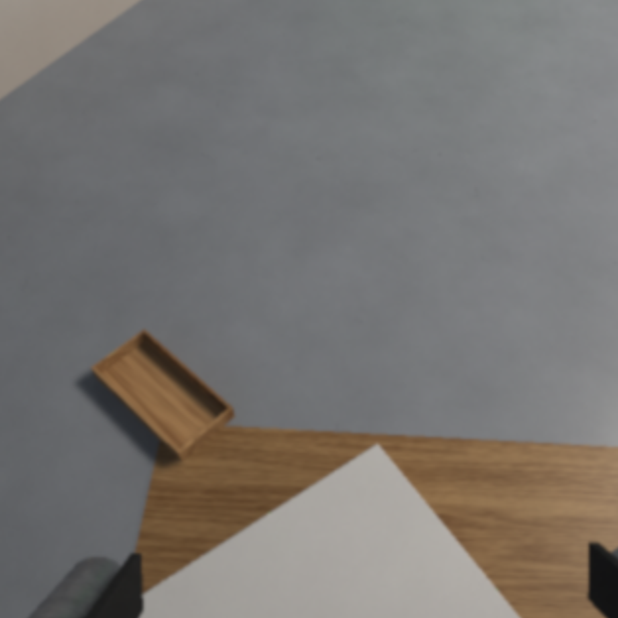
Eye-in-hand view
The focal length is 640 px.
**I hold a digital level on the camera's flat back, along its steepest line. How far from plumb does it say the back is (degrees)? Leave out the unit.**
51

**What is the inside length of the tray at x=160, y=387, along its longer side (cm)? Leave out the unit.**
7.3

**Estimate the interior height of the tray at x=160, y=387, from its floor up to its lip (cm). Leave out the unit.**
0.8

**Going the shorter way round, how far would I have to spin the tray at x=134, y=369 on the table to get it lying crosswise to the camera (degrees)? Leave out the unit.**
44

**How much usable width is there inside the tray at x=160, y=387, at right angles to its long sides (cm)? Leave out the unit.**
3.4

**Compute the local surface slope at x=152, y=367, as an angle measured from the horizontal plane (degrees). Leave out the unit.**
0

